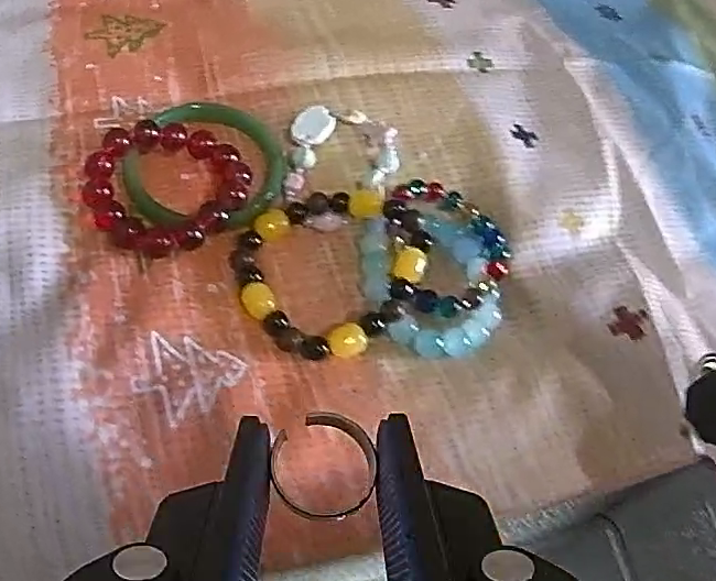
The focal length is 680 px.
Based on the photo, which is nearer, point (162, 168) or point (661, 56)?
point (162, 168)

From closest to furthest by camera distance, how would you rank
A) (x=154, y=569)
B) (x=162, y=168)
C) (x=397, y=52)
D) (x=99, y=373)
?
(x=154, y=569), (x=99, y=373), (x=162, y=168), (x=397, y=52)

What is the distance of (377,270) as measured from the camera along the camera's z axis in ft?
0.916

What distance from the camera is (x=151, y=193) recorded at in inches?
11.07

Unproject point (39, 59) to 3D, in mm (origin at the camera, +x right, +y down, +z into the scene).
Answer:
(-166, -121, 311)

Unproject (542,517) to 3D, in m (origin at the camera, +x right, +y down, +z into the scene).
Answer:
(0.052, 0.063, 0.176)

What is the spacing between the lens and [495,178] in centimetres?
32.2

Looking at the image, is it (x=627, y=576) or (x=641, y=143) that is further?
(x=641, y=143)

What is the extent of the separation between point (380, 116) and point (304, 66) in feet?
0.164

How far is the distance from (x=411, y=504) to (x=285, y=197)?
0.219 m

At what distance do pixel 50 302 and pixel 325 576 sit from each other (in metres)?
0.144

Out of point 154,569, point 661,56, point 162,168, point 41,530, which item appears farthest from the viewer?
point 661,56

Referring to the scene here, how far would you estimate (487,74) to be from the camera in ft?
1.190

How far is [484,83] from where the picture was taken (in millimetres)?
359

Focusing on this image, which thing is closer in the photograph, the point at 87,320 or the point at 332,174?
the point at 87,320

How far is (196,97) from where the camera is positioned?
31.8cm

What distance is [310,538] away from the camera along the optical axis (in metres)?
0.216

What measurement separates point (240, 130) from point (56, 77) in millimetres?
102

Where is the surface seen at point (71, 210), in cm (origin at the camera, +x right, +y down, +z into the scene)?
(-12.1, -3.3, 26.6)

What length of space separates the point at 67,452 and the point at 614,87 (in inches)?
13.94

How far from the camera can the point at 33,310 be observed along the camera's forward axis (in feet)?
0.778

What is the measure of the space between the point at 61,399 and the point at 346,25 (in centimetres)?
25.7

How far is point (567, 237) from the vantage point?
310mm
